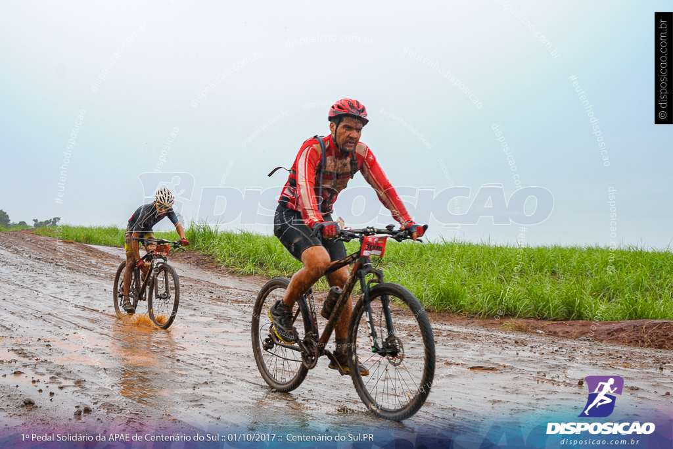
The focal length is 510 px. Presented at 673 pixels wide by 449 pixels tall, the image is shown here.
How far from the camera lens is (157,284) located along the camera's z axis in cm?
851

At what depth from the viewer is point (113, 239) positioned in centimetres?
2227

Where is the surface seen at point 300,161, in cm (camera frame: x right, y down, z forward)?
(-31, -54, 436)

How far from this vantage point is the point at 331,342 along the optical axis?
6438 mm

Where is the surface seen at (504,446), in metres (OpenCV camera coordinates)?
(1.12, 1.48, 3.39)

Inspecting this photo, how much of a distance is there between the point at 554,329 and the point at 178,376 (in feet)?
18.5

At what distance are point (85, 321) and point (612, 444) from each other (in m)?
7.03

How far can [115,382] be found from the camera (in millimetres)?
4629

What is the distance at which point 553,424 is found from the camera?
3.73m

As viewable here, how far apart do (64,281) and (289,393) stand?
9.20 meters

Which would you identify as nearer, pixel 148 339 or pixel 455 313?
pixel 148 339

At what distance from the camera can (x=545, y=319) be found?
8.44 m

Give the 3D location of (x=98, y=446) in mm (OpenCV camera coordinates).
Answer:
(-1549, 1444, 3311)

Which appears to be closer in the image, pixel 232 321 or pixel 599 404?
pixel 599 404

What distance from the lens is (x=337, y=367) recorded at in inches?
166

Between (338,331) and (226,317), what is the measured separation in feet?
14.3

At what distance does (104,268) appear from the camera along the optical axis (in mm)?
14492

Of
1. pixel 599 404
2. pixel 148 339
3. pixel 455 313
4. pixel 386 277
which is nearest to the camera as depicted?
pixel 599 404

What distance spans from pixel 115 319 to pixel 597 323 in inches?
303

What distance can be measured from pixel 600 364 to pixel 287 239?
12.5ft

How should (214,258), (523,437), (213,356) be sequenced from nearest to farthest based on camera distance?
(523,437) < (213,356) < (214,258)

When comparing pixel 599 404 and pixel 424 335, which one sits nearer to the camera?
pixel 424 335

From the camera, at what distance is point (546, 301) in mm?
8617
